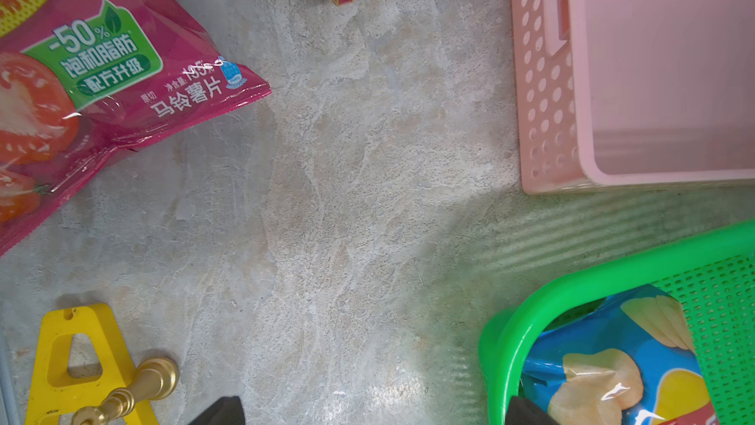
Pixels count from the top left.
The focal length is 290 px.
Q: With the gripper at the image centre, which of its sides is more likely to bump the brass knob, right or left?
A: Left.
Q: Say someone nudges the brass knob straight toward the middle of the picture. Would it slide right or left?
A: Right.
